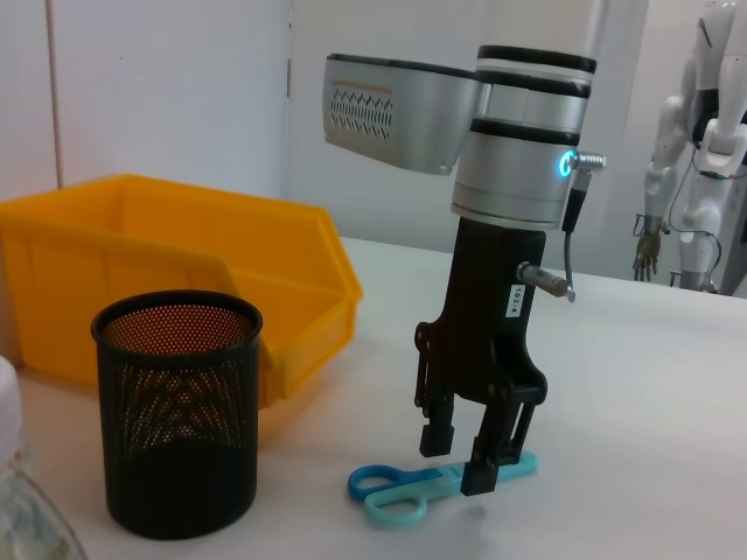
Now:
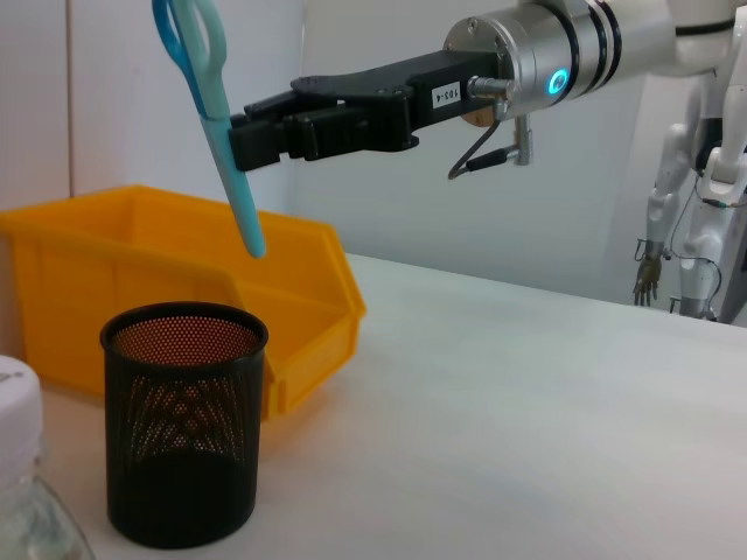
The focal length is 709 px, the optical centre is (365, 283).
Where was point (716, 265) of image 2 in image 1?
[715, 237]
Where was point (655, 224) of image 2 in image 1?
[653, 198]
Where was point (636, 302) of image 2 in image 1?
[636, 277]
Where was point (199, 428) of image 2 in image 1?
[195, 417]
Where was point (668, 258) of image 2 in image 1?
[667, 232]
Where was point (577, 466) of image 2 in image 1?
[580, 443]
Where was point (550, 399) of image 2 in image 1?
[551, 377]
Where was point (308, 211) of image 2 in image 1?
[303, 196]
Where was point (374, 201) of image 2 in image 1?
[368, 183]
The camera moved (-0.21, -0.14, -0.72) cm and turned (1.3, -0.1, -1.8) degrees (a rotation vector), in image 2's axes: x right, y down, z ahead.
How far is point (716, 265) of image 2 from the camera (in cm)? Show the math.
Same point in image 1: (715, 237)
Lens distortion: small
Corrected for the turn = (715, 237) rotated by (-1.3, 0.1, 1.8) degrees = (717, 264)
Disparity in x = 717 - 716 = 1 px, too small to triangulate
Depth ~ 165.0 cm
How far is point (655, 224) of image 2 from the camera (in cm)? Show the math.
Same point in image 1: (653, 198)
Lens distortion: small
Corrected for the turn = (653, 198) rotated by (-1.3, 0.1, 1.8) degrees = (656, 223)
Disparity in x = 656 - 655 = 1 px, too small to triangulate
Depth ~ 213.9 cm
